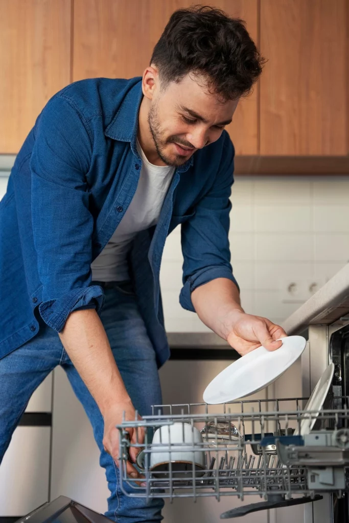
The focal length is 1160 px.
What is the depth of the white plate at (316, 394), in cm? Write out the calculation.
Opposite edges: (332, 363), (301, 435)
Physical size ≈ 10.9 cm
Size in the image = sqrt((332 - 301)^2 + (435 - 363)^2) = 78 px
Depth = focal length * physical size / size in the image = 1160 * 10.9 / 78 = 162.1 cm
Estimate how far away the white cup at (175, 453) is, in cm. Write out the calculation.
Opposite edges: (136, 459), (205, 459)
Physical size ≈ 9.4 cm
Size in the image = 205 - 136 = 69 px
Depth = focal length * physical size / size in the image = 1160 * 9.4 / 69 = 158.0 cm
